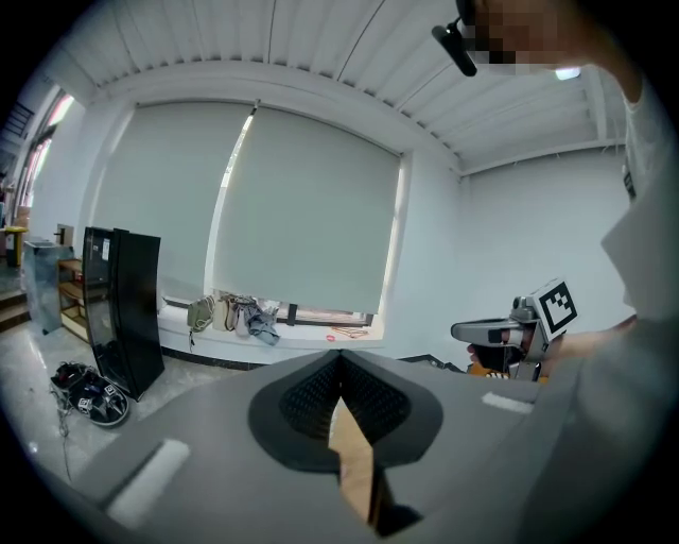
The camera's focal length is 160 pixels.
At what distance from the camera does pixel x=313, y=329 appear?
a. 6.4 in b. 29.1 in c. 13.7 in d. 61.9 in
d. 61.9 in
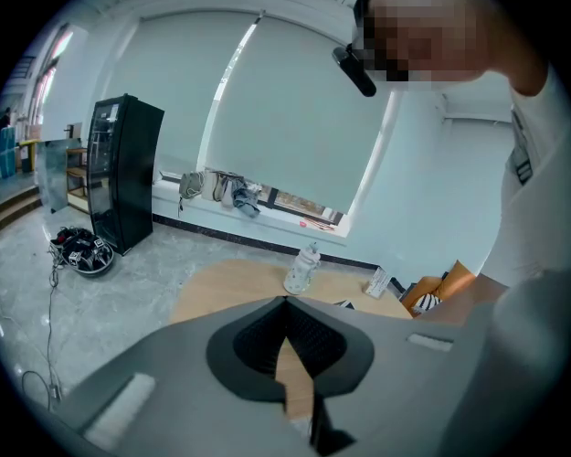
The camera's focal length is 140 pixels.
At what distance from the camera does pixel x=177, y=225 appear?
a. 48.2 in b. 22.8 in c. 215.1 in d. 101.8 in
a. 48.2 in
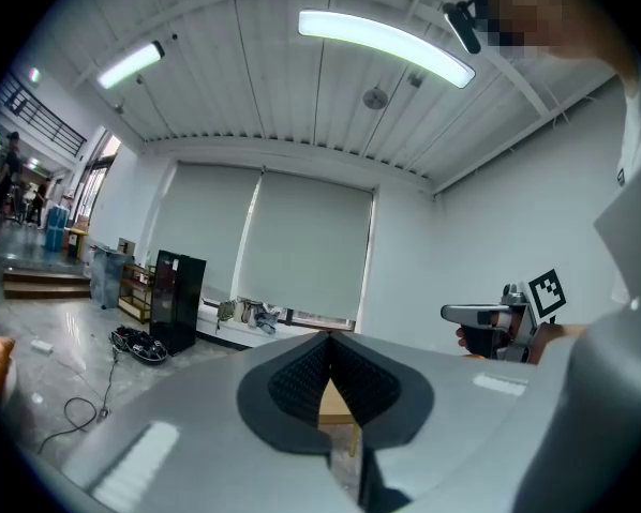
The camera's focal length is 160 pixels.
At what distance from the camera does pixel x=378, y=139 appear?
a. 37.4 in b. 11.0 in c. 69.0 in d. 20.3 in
c. 69.0 in
